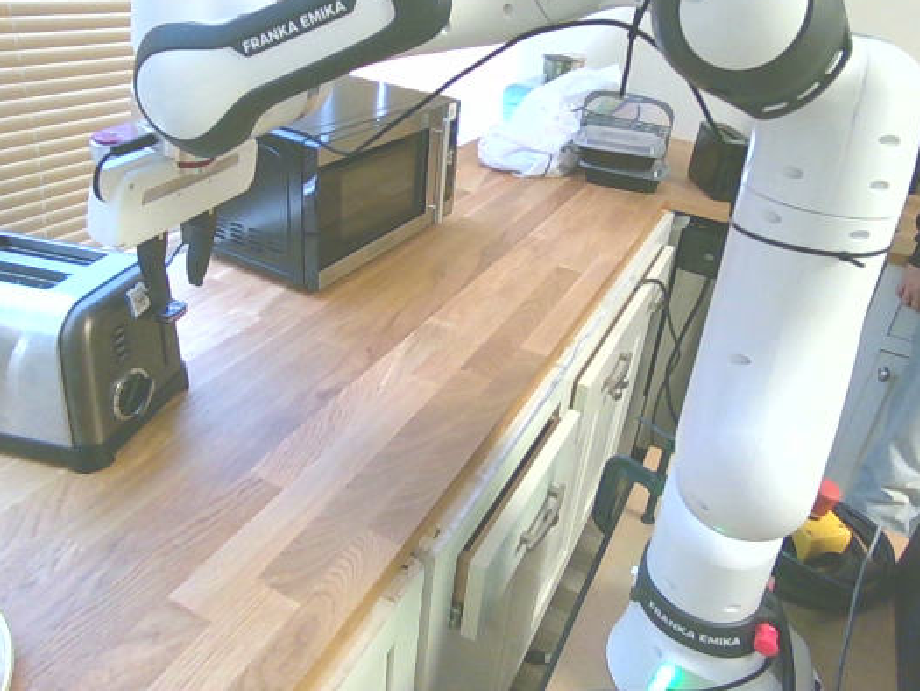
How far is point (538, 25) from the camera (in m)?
0.501
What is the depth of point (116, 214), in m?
0.605
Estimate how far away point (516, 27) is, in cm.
49.7
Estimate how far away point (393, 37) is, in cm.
46.8
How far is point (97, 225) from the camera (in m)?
0.614
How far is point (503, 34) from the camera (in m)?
0.502
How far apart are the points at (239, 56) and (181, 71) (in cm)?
4.4
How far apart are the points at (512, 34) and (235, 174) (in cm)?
38.4
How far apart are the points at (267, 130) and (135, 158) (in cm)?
14.3
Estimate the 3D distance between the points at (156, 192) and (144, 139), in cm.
5.0
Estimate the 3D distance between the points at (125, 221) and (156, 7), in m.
0.185
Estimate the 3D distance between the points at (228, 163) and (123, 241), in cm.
15.0
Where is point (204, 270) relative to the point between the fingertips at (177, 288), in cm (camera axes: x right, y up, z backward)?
2.2, 1.9, -1.7
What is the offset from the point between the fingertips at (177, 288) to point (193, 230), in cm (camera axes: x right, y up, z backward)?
1.9, 6.3, 0.5
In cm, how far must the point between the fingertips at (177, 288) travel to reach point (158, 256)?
7.7
